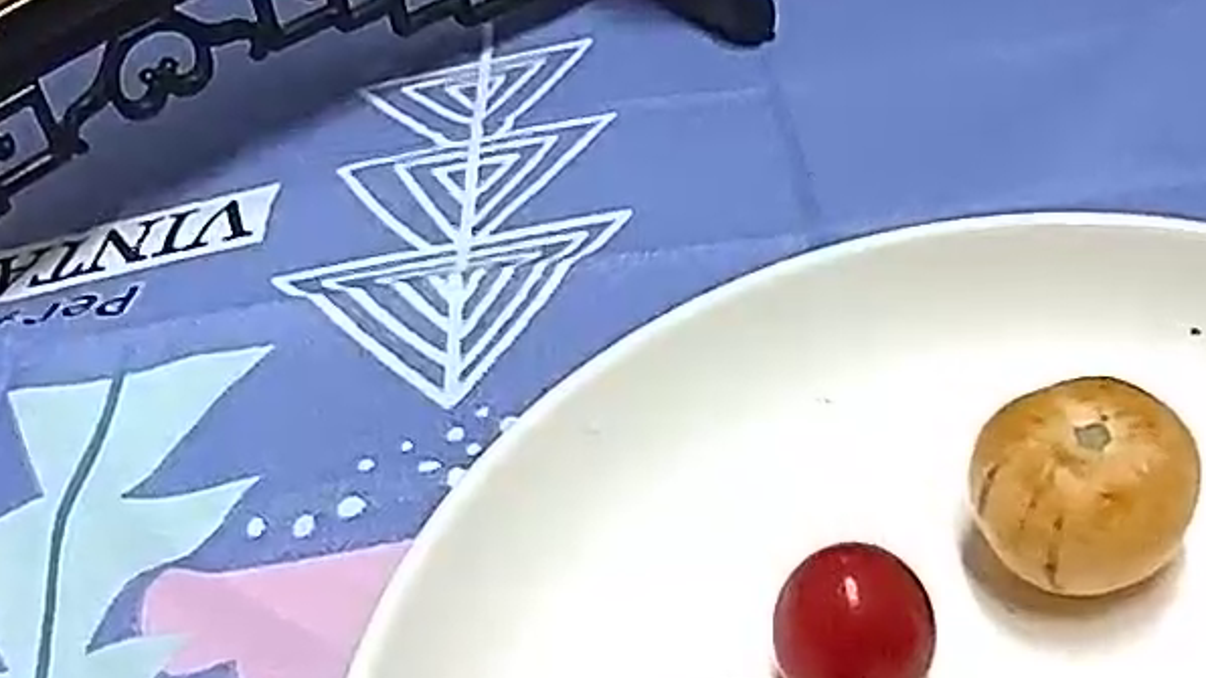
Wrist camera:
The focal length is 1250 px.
Operator: To push the small red tomato at <852, 628> away from the pale tan fruit at <1085, 486>, which side of the small red tomato at <852, 628> does my hand go on, right or left, from the camera's view?
Robot: Right
Operator: Say the small red tomato at <852, 628> is blown rightward. Does it drift toward the edge or the middle of the image?
Robot: The edge
Operator: If this picture were projected onto a screen, which side would the pale tan fruit at <1085, 486> be on for the audience in front: left or right?
Robot: Right
